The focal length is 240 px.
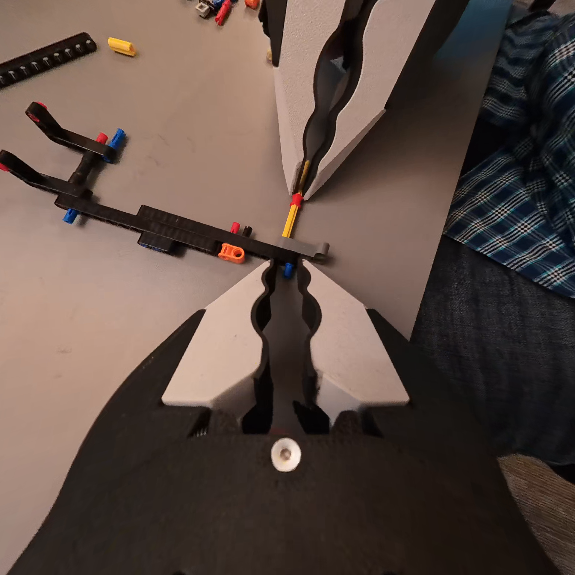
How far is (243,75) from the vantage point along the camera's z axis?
186mm

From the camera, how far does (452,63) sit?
0.202 m

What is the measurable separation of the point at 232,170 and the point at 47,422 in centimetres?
18.1

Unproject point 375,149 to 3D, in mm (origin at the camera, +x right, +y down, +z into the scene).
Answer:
(65, -102, 179)

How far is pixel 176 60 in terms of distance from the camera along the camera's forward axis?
18.4cm

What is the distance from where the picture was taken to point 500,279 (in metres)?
0.174

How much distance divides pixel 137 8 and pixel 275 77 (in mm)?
178

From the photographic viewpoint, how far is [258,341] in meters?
0.080

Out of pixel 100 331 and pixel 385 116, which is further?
pixel 385 116

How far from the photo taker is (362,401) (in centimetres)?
6.2

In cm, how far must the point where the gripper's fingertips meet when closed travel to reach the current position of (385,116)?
14.3

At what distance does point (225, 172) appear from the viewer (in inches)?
6.57

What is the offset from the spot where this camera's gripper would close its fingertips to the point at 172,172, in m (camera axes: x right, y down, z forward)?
(-0.079, -0.063, 0.013)

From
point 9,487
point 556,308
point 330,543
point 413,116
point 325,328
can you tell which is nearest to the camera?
point 330,543

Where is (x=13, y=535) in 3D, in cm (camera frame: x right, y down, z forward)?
(-13.2, 12.0, 11.6)

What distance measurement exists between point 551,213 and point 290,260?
0.196m

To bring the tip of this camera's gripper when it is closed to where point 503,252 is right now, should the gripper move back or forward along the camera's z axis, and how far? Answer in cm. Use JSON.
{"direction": "forward", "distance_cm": 2.8}

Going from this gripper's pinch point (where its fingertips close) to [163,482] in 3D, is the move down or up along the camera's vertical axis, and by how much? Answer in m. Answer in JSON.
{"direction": "down", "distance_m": 0.052}

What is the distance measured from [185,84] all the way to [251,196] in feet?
0.343

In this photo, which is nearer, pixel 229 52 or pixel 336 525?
pixel 336 525

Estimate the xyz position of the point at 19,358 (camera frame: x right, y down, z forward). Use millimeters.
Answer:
(-148, 39, 133)

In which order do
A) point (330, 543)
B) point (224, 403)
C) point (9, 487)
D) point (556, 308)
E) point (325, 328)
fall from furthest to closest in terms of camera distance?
point (556, 308)
point (9, 487)
point (325, 328)
point (224, 403)
point (330, 543)

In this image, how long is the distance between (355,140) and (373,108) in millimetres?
16

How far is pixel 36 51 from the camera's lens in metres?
0.169

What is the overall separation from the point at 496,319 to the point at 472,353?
0.096ft

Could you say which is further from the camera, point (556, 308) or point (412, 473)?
point (556, 308)

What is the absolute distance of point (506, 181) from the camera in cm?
19.5
